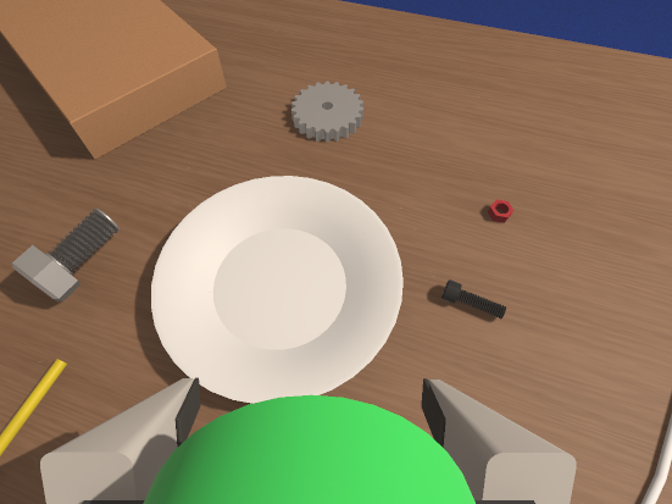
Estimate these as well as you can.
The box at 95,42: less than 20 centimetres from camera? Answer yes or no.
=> No.
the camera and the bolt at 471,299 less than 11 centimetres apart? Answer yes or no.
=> No.
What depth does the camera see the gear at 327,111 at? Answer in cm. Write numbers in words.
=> Thirty-two centimetres.
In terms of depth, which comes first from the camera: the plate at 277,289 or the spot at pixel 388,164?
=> The plate at 277,289.
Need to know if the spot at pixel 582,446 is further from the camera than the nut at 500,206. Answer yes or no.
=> No.
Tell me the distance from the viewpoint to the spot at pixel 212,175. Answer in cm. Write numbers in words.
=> Thirty-one centimetres.
